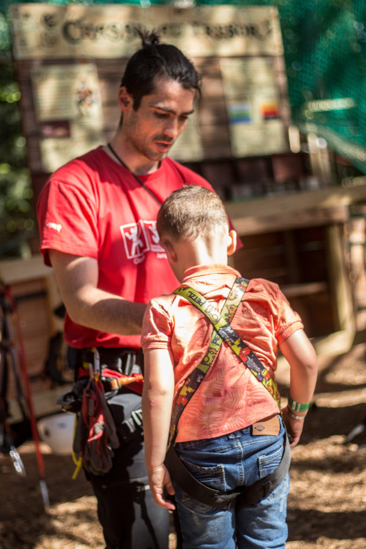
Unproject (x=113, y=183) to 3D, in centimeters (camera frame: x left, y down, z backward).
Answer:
(24, -31, -189)

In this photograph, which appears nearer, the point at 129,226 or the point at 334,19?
the point at 129,226

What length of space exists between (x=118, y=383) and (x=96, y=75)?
13.8 ft

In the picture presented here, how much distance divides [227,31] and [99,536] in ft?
16.1

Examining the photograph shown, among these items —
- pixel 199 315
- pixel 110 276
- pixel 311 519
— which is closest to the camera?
pixel 199 315

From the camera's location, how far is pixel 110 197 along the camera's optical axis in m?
1.86

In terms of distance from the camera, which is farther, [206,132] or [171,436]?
[206,132]

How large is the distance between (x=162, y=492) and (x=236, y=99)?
5.04 meters

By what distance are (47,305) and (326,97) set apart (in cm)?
373

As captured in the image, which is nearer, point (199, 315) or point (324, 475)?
point (199, 315)

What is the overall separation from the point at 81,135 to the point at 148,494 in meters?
4.14

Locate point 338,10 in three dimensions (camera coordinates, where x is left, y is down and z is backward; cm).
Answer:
(-166, -281, -585)

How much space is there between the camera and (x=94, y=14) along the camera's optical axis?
5.25 metres

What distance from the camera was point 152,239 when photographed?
1899 millimetres

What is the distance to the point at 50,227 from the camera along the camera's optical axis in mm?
1766

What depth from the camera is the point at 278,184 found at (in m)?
5.48

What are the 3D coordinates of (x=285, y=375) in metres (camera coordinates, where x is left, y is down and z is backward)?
(-0.97, 0.95, -5.19)

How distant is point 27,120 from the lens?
5.07 metres

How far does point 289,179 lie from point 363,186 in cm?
75

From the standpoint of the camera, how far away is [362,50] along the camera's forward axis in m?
5.82

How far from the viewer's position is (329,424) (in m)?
4.26

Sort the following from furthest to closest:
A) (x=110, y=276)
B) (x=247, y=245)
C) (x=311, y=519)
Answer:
(x=247, y=245)
(x=311, y=519)
(x=110, y=276)

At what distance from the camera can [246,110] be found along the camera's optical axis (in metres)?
5.92
